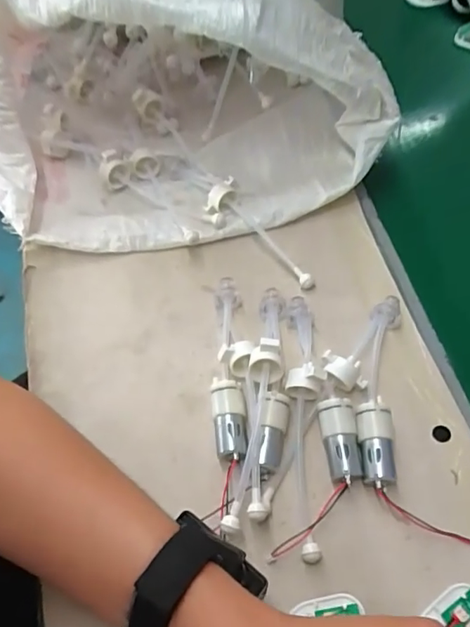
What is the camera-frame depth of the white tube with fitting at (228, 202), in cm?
47.1
